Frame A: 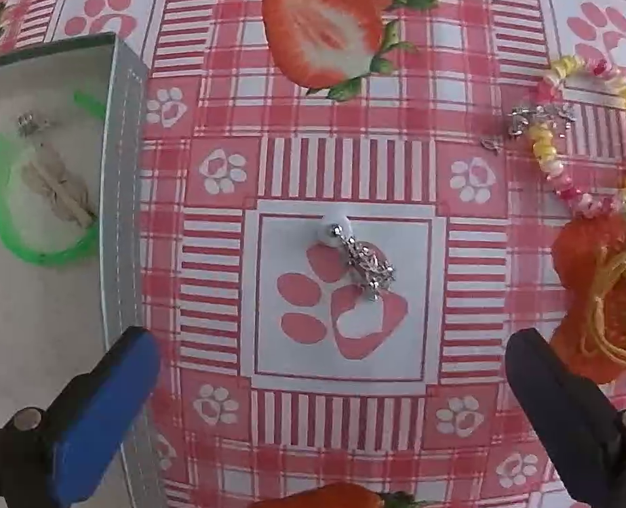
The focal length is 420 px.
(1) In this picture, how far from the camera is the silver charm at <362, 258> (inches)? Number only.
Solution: 6
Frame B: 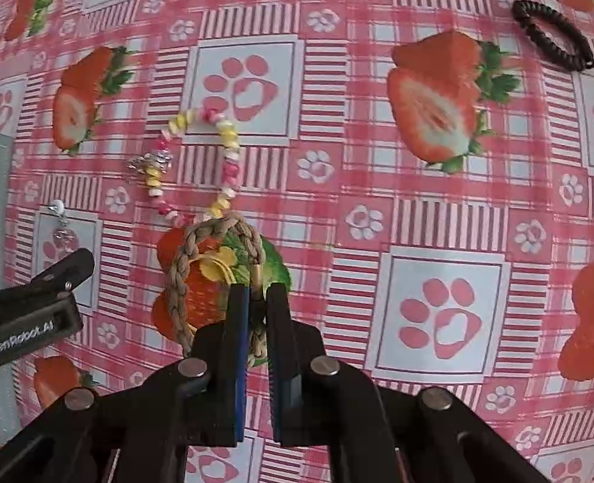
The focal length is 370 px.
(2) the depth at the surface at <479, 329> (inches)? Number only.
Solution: 7
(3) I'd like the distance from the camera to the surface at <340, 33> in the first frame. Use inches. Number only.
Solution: 6
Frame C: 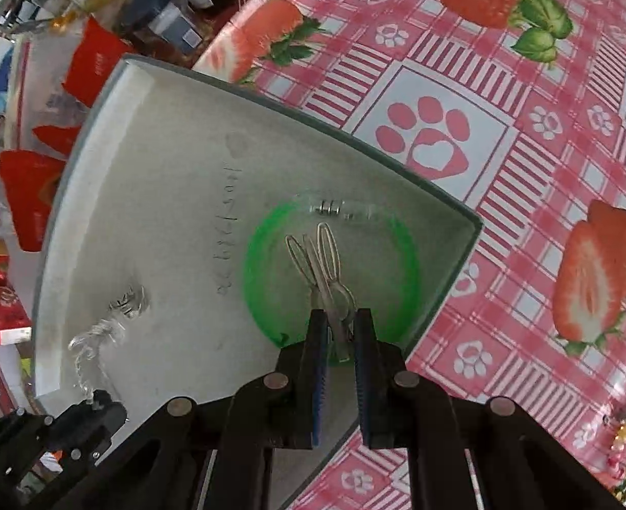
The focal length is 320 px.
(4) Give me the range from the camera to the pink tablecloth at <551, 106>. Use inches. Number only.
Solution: 5
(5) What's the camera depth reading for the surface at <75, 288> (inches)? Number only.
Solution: 7
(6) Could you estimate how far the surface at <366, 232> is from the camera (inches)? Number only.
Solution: 5
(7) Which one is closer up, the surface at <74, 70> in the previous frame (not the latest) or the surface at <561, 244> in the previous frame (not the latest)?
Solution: surface at <561, 244> in the previous frame (not the latest)
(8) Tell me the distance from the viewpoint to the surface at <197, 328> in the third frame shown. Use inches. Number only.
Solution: 6
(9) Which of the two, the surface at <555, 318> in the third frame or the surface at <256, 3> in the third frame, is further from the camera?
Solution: surface at <256, 3> in the third frame
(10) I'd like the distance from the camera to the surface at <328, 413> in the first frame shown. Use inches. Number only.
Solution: 6
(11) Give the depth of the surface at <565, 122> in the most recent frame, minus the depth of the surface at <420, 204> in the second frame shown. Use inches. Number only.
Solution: -3
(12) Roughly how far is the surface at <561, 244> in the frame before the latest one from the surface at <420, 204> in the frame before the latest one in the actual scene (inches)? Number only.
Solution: 4
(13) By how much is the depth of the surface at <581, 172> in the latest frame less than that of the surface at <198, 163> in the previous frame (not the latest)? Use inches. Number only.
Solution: 4
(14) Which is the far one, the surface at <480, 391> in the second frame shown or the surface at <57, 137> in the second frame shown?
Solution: surface at <57, 137> in the second frame shown
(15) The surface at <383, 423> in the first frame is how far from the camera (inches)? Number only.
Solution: 6
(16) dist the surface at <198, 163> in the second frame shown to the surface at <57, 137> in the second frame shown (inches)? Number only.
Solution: 5
